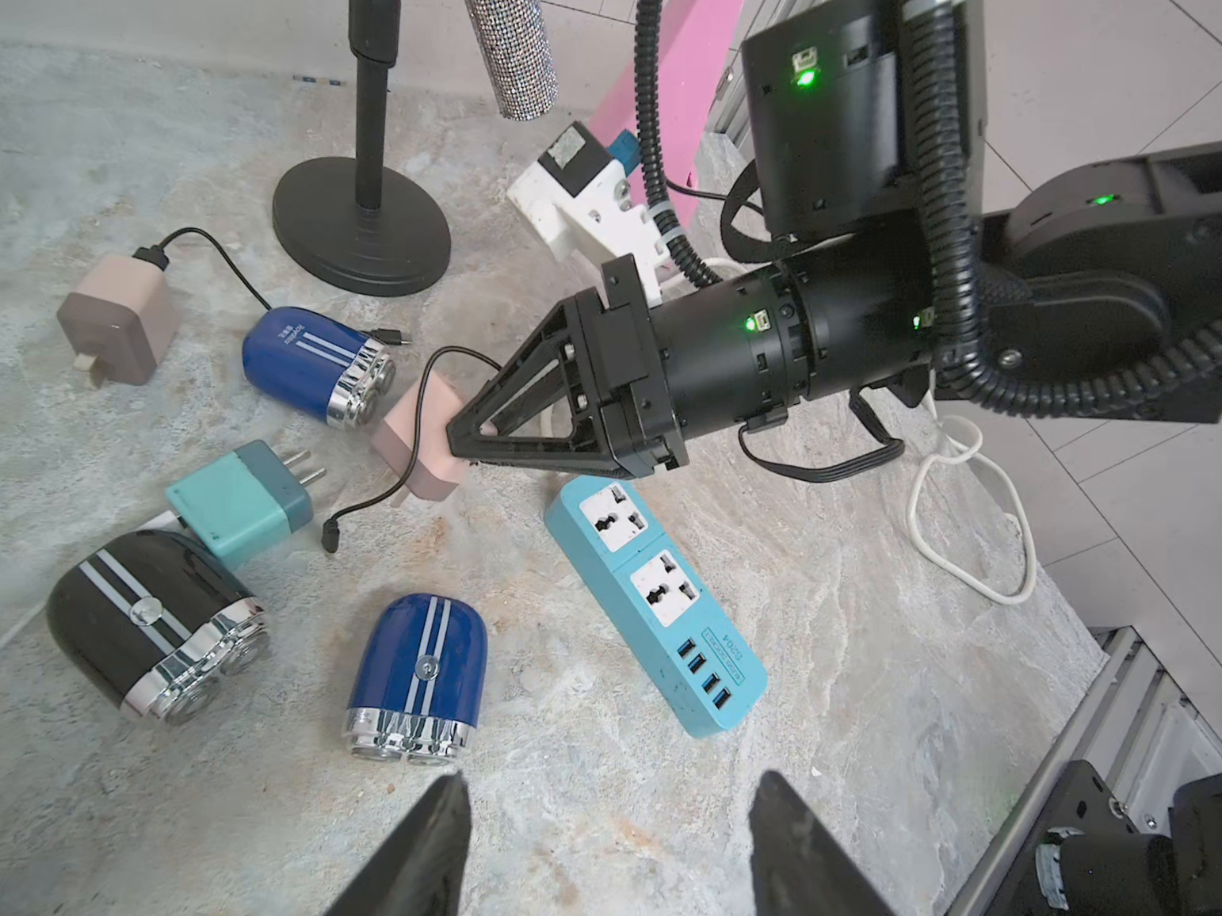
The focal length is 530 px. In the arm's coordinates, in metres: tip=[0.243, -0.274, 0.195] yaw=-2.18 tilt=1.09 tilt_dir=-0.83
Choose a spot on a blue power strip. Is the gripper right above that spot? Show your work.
Blue power strip: at (656, 598)
Where the gripper would land: (450, 834)
Error right in the image ≈ 0.095 m
Error up in the image ≈ 0.109 m
Image right, in the arm's axes = (cos(yaw), sin(yaw)) = (cos(-2.18), sin(-2.18)) = (-0.572, -0.820)
Image up, in the arm's axes = (-sin(yaw), cos(yaw)) = (0.820, -0.572)
Move = error right × image right + error up × image up = 0.095 × (-0.572, -0.820) + 0.109 × (0.820, -0.572) = (0.035, -0.140) m
New position = tip + move = (0.243, -0.274) + (0.035, -0.140) = (0.278, -0.414) m
Length of the move = √(0.035² + (-0.140)²) = 0.144 m
Lined up (within 0.02 m)? 0.144 ≥ 0.02, so no
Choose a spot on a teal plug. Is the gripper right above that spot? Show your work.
Teal plug: at (234, 505)
Where the gripper would land: (450, 834)
Error right in the image ≈ -0.119 m
Error up in the image ≈ 0.116 m
Image right, in the arm's axes = (cos(yaw), sin(yaw)) = (cos(-2.18), sin(-2.18)) = (-0.572, -0.820)
Image up, in the arm's axes = (-sin(yaw), cos(yaw)) = (0.820, -0.572)
Move = error right × image right + error up × image up = -0.119 × (-0.572, -0.820) + 0.116 × (0.820, -0.572) = (0.163, 0.031) m
New position = tip + move = (0.243, -0.274) + (0.163, 0.031) = (0.406, -0.243) m
Length of the move = √(0.163² + 0.031²) = 0.166 m
Lined up (within 0.02 m)? 0.166 ≥ 0.02, so no
